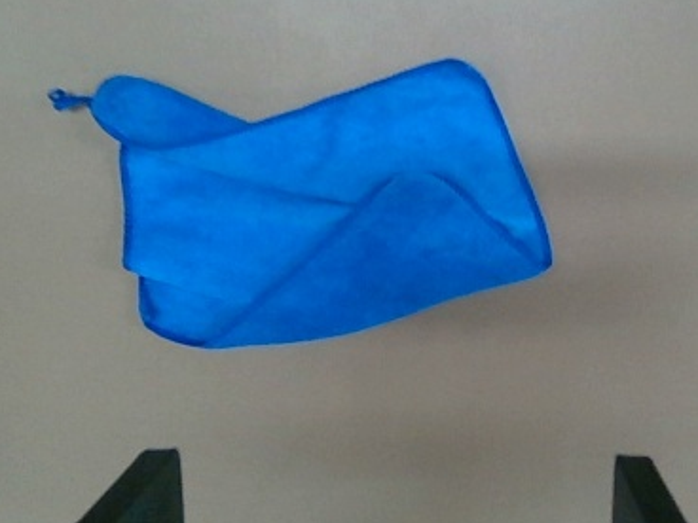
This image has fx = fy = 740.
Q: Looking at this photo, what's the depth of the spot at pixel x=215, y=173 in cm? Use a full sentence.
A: Looking through the camera, the spot at pixel x=215, y=173 is about 52 centimeters away.
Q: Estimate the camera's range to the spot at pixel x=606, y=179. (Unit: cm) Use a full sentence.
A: The camera depth at the spot at pixel x=606, y=179 is 49 centimeters.
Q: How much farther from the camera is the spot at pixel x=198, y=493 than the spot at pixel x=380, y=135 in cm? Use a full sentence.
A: The spot at pixel x=198, y=493 is farther from the camera than the spot at pixel x=380, y=135 by 10 centimeters.
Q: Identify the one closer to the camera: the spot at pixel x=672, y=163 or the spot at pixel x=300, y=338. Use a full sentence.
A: The nearer to the camera, of the spot at pixel x=672, y=163 and the spot at pixel x=300, y=338, is the spot at pixel x=672, y=163.
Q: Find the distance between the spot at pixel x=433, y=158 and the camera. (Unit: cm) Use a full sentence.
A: Relative to the camera, the spot at pixel x=433, y=158 sits at a depth of 50 centimeters.
